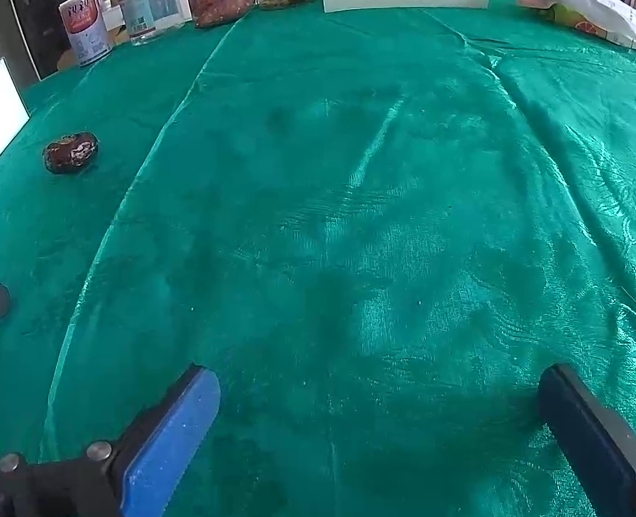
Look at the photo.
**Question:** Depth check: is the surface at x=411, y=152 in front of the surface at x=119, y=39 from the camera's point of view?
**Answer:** Yep

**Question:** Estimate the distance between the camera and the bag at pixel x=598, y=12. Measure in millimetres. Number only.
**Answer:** 278

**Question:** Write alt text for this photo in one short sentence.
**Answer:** A gripper's two fingers reach over a creased green cloth, with a small brown object on the left and several items along the far edge.

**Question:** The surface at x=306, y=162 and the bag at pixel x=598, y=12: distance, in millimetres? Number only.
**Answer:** 407

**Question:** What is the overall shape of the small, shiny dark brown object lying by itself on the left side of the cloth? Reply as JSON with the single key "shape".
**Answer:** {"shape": "oval"}

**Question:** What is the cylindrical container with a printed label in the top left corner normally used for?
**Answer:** Holding a packaged product

